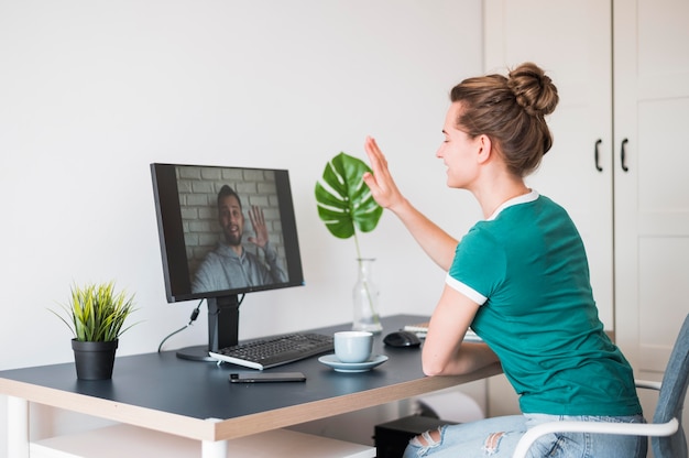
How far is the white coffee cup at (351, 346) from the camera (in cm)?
191.8
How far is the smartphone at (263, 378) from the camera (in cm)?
180.4
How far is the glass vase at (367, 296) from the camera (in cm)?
261.3
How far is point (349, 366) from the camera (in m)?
1.92
